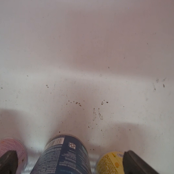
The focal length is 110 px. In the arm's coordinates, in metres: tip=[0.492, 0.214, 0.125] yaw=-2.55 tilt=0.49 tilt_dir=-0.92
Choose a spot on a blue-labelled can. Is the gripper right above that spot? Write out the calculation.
Blue-labelled can: pixel (61, 159)
Spot straight below the gripper: (75, 125)
Offset right in the picture ≈ -0.015 m
Offset up in the picture ≈ -0.019 m
Picture right, in the arm's axes = (cos(yaw), sin(yaw)) = (cos(-2.55), sin(-2.55)) = (-0.830, -0.558)
Picture up, in the arm's axes = (-sin(yaw), cos(yaw)) = (0.558, -0.830)
Move = offset right × picture right + offset up × picture up = -0.015 × (-0.830, -0.558) + (-0.019) × (0.558, -0.830) = (0.002, 0.024) m
Goal = tip + move = (0.492, 0.214) + (0.002, 0.024) = (0.494, 0.238) m
Length of the move = √(0.002² + 0.024²) = 0.024 m
Lined up (within 0.02 m)? 0.024 ≥ 0.02, so no
